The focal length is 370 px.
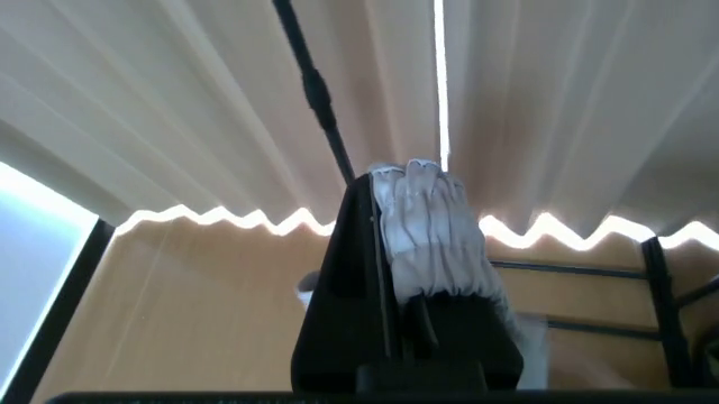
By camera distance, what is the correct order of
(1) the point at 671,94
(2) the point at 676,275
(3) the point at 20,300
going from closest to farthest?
1. (1) the point at 671,94
2. (2) the point at 676,275
3. (3) the point at 20,300

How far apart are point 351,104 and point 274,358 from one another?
83.4 centimetres

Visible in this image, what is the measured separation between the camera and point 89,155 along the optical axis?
1.108 meters

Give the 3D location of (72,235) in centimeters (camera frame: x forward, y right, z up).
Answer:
(140.6, -109.6, -12.5)

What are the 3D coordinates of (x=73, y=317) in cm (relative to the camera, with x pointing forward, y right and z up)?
(140.5, -109.3, -44.2)

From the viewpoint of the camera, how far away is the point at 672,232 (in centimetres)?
102.7

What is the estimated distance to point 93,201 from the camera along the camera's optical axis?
1.324 metres

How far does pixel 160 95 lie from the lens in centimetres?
84.2

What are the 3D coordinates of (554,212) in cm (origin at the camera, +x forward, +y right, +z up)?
(103.3, 55.9, -2.8)

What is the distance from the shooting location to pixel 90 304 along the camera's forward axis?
1.416 metres

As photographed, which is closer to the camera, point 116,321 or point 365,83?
point 365,83

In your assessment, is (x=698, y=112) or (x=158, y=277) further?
(x=158, y=277)

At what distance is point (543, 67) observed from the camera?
619 mm

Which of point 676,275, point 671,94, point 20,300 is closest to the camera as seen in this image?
point 671,94

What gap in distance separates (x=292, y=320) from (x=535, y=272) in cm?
77.6

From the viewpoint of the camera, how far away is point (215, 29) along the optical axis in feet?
2.091

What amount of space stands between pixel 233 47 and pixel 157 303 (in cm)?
107.7

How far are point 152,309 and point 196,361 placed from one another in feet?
0.954

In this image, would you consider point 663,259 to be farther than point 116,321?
No

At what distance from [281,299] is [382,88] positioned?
810 mm

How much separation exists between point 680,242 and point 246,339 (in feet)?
4.402

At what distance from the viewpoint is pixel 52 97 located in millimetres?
882

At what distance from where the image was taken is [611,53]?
1.911 ft
